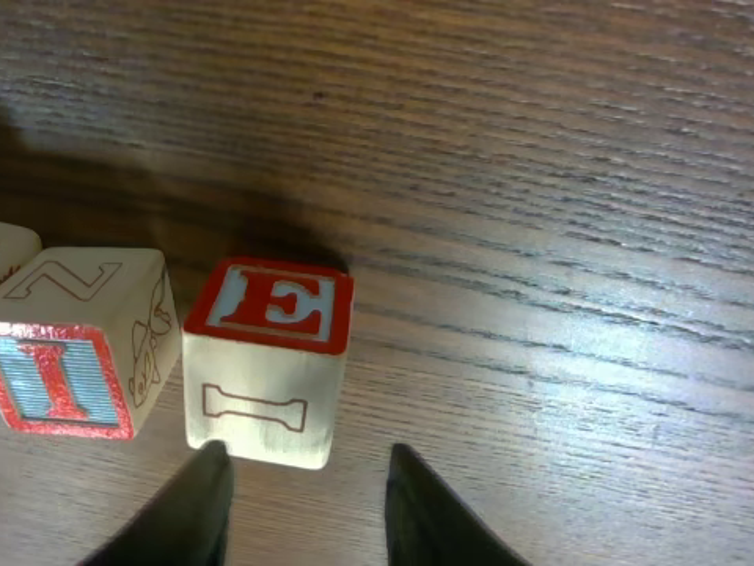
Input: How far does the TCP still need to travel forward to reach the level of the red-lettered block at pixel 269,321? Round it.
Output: 1 cm
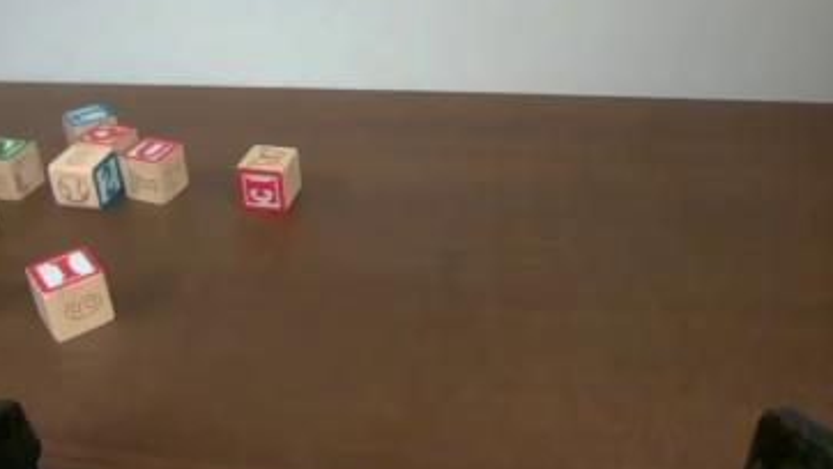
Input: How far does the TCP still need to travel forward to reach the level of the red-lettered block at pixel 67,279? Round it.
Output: 23 cm
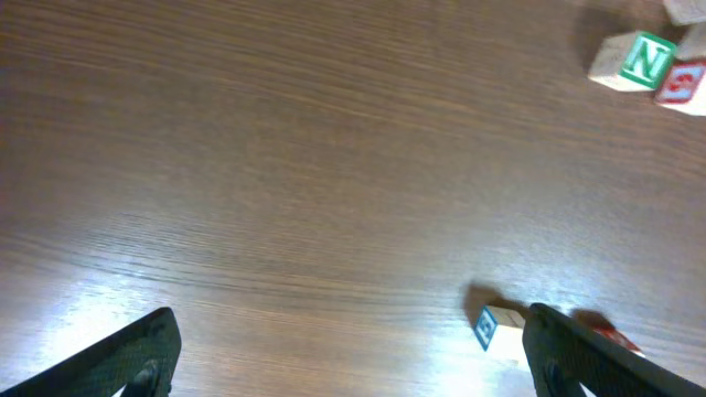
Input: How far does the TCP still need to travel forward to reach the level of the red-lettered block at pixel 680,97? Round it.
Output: 19 cm
